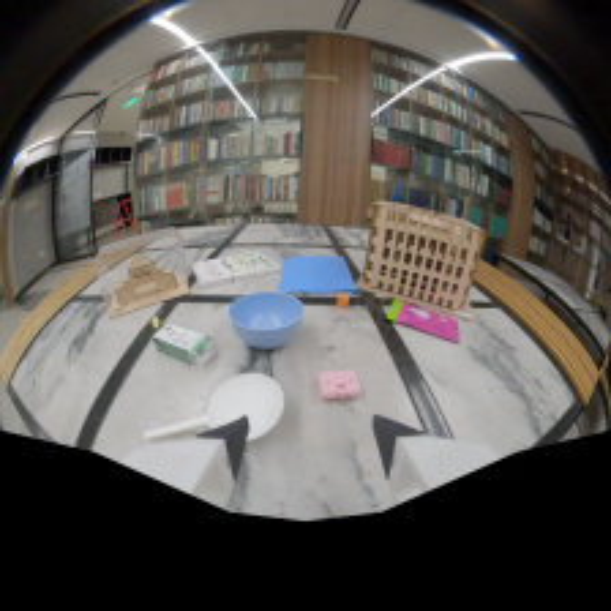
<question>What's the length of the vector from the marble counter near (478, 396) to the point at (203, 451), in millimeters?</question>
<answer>Approx. 472 mm.</answer>
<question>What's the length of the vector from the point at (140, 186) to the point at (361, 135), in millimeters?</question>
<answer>Approx. 2464 mm.</answer>
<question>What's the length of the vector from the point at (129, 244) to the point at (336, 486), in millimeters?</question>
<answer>Approx. 740 mm.</answer>
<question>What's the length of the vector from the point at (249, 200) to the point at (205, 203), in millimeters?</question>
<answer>Approx. 452 mm.</answer>
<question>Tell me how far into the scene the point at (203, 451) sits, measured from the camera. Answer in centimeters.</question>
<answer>Approx. 7.8 cm.</answer>
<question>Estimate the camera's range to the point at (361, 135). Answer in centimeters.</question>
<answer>Approx. 181.8 cm.</answer>
